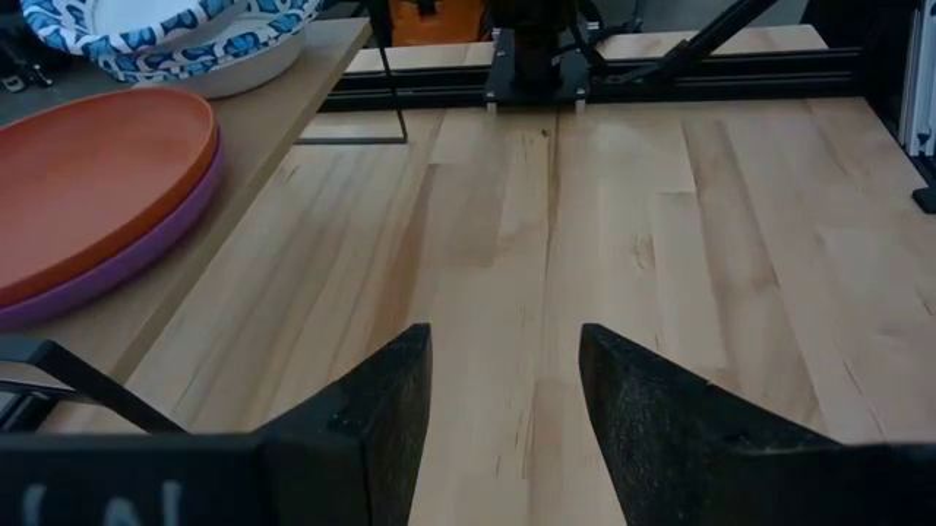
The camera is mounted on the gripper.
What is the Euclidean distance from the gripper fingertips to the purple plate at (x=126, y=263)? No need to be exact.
23 centimeters
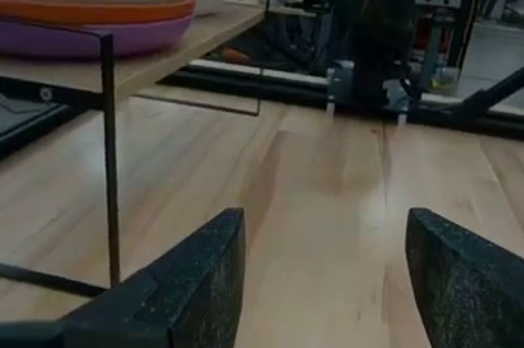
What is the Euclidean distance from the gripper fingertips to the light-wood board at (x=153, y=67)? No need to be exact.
26 centimeters
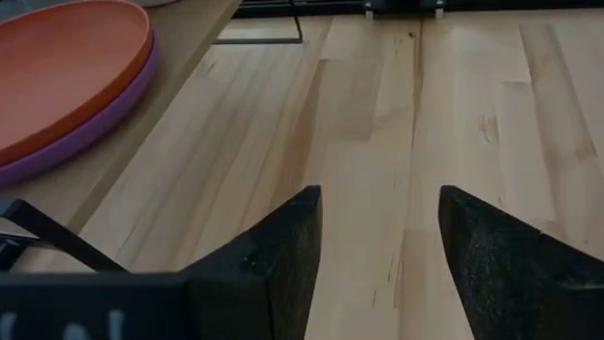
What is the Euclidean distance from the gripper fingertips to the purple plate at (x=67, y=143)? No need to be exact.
23 centimeters
